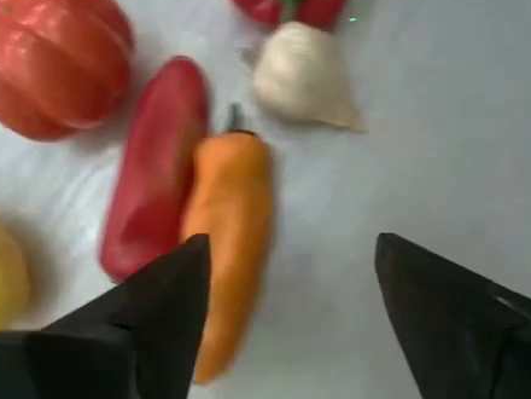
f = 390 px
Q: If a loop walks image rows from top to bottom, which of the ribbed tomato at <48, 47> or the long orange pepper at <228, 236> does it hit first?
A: the ribbed tomato
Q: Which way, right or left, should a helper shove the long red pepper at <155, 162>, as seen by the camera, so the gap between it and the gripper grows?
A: left
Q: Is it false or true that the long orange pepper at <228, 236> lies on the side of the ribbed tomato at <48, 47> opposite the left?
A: true
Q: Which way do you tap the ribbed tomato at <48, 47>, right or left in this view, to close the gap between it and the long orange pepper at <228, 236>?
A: right
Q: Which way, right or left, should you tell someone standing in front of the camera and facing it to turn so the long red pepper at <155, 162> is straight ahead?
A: right
